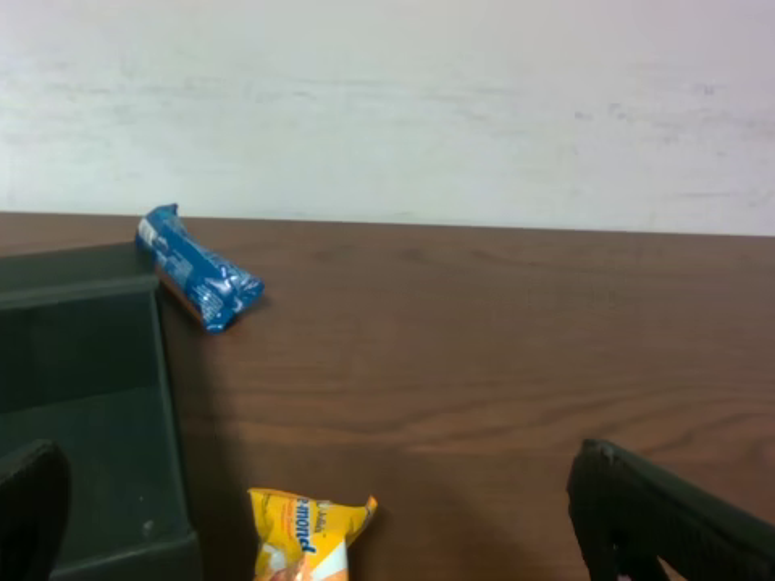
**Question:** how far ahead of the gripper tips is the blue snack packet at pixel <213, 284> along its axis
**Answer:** approx. 31.4 cm

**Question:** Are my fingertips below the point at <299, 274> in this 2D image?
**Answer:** yes

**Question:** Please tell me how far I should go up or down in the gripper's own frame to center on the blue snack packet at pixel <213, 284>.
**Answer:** down 10.2 cm

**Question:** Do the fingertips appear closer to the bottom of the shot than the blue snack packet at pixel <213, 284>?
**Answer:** yes

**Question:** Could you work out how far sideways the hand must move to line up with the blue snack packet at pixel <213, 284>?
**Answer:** left 8.1 cm

